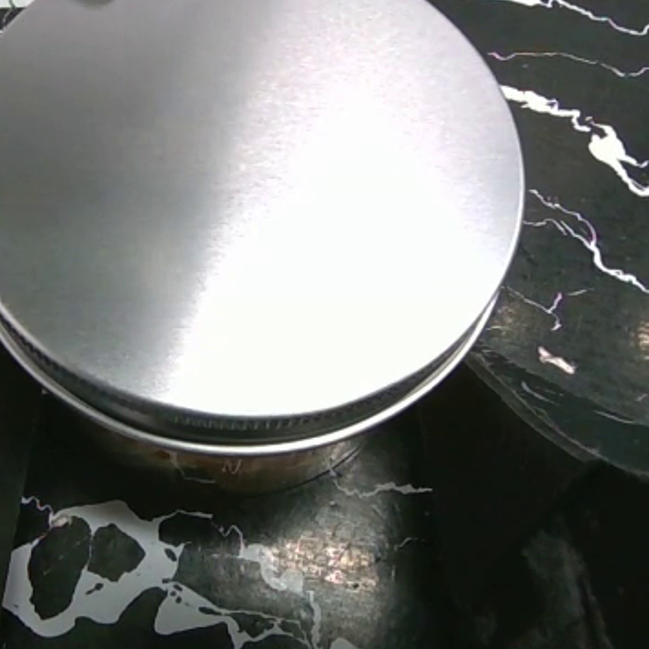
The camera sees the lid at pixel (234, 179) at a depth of 9.7 centimeters.
